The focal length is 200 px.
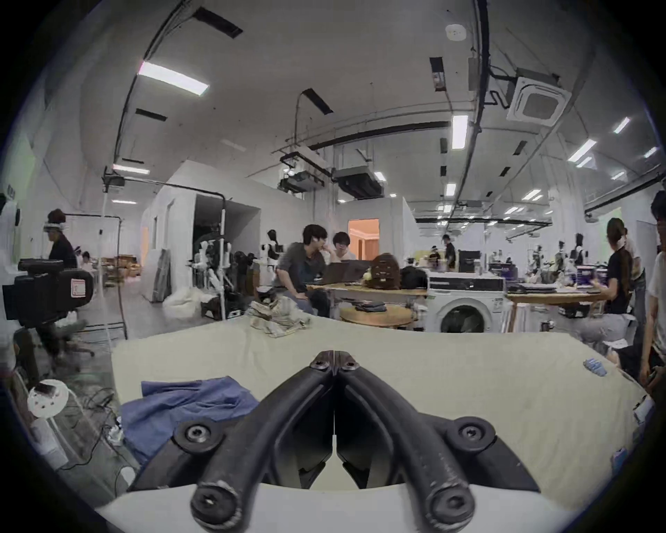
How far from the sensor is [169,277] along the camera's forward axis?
3279 mm

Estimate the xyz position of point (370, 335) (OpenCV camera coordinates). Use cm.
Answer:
(19.1, 34.7, 94.4)

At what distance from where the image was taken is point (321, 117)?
15.818ft

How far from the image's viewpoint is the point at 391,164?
7.191 m

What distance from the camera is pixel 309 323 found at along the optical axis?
104.7 cm

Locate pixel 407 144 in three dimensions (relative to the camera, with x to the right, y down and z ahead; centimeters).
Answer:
(263.0, -432.4, 580.3)

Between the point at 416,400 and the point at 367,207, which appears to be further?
the point at 367,207

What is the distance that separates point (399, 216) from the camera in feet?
19.877

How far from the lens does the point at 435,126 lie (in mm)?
2879

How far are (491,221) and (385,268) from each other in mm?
8320

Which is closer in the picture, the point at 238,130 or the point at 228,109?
the point at 228,109

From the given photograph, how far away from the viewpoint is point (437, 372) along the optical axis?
0.540 metres

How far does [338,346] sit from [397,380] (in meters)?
0.322

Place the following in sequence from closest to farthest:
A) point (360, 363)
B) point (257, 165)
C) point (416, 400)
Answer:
point (416, 400) < point (360, 363) < point (257, 165)

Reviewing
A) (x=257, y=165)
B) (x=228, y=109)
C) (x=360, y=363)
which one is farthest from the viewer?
(x=257, y=165)

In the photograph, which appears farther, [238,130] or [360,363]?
[238,130]

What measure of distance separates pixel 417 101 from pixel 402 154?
2.821 meters

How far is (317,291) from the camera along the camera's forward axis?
6.181ft

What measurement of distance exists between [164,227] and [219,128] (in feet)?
12.399

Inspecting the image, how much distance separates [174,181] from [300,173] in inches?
138.26

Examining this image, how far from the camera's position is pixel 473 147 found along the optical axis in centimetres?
321.7

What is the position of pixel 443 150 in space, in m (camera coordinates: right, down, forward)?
(4.094, -4.301, 5.751)

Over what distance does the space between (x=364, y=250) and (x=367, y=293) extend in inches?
206.01
